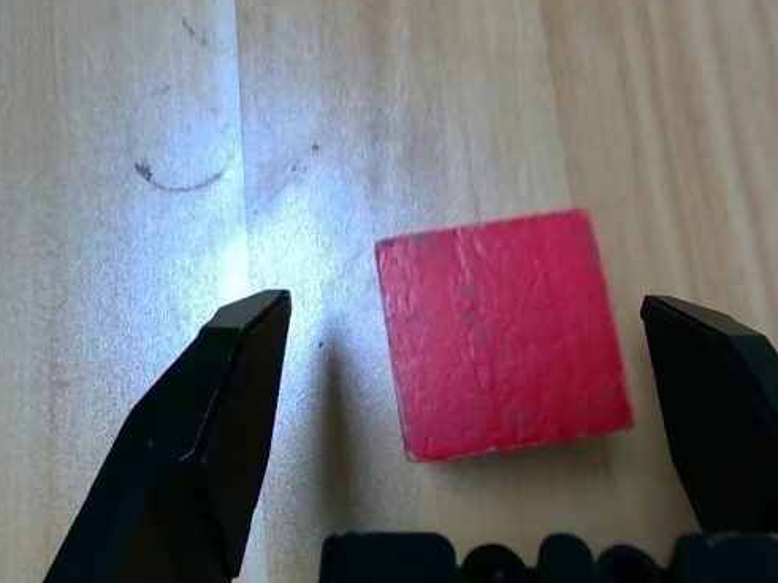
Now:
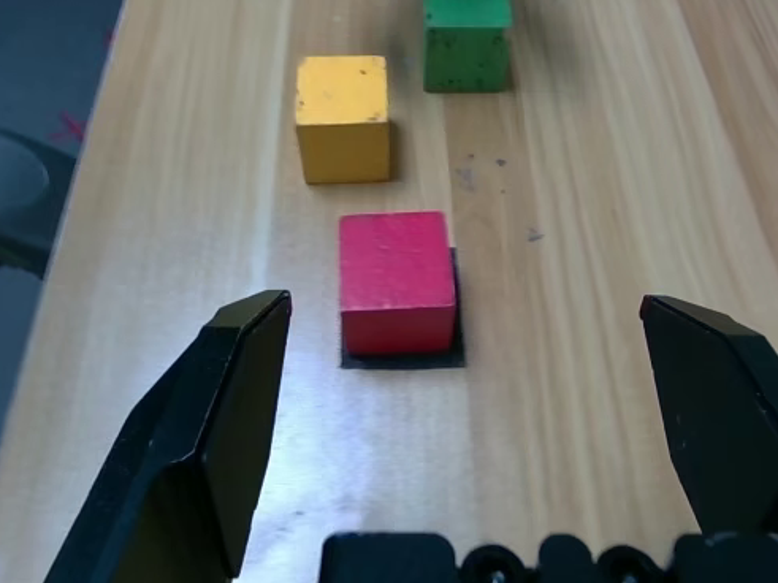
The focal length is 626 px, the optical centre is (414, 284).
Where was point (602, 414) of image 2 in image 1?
[714, 2]
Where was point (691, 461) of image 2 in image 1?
on the gripper
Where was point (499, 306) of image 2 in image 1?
out of view
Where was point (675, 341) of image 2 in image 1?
on the gripper
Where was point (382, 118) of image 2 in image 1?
out of view
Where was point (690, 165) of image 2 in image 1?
out of view
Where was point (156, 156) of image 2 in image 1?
out of view
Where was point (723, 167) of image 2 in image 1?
out of view
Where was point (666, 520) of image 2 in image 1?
out of view
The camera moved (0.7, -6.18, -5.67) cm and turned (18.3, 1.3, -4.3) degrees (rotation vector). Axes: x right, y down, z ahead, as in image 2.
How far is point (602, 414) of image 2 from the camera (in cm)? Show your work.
Match in image 1: (714, 2)
Lens distortion: small
With the camera's turn undone = (714, 2) rotated by (-18.3, -1.3, 4.3) degrees = (685, 240)
Disparity in y = 240 - 414 = -174 px
Pixels from centre = 240 - 284 = -44 px
Depth = (focal length * move down - pixels from centre * move ahead) / disparity = (626 * (-6.18) - (-44) * (-5.67)) / (-174) = (-3868.68 - 249.48) / (-174) = -4118.16 / (-174) = 23.7 cm
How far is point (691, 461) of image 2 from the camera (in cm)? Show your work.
Match in image 1: it moves with the camera, so can't triangulate
Depth by eye ~ 10.8 cm
